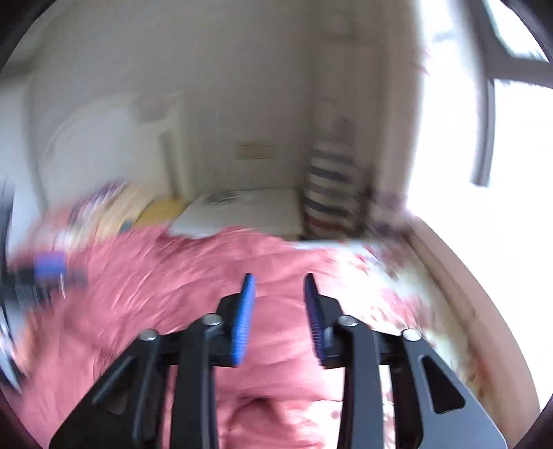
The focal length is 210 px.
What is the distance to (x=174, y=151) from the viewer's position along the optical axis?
0.931m

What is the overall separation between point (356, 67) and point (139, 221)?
3.437 feet

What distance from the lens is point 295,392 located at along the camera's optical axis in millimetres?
141

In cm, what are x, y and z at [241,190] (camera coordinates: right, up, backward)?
(-18.3, 19.0, -105.2)

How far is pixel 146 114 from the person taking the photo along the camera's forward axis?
2.771 ft

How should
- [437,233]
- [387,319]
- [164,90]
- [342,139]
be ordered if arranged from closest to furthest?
[387,319]
[437,233]
[342,139]
[164,90]

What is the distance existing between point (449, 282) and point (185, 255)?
42.0 centimetres

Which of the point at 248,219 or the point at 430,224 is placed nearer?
the point at 430,224

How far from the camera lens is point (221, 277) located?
0.949ft

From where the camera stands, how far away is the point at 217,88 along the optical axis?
2.657 feet

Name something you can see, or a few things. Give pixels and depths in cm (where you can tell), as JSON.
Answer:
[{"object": "white pillow", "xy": [242, 210], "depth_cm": 85.9}, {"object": "bright window", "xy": [484, 155]}, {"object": "floral bedsheet", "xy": [408, 297], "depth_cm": 24.9}]

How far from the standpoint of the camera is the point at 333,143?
25.86 inches

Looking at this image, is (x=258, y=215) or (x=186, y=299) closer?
(x=186, y=299)

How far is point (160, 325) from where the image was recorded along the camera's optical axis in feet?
0.704

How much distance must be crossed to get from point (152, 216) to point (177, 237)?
609 millimetres

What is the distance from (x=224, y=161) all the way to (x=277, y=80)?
463 millimetres

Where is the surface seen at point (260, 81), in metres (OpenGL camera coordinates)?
(-0.079, 0.660, -0.797)

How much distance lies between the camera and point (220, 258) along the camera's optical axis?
1.056 feet
